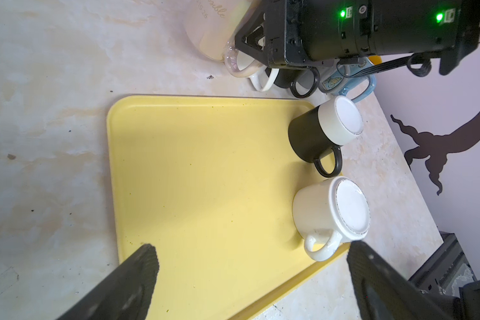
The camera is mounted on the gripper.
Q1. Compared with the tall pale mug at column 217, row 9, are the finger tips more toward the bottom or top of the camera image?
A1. Bottom.

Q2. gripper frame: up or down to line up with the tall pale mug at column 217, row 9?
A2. Up.

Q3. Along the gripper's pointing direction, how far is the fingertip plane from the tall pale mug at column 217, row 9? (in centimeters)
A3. 22.7 centimeters.

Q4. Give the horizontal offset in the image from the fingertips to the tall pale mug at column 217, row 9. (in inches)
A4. 1.5 inches to the left.

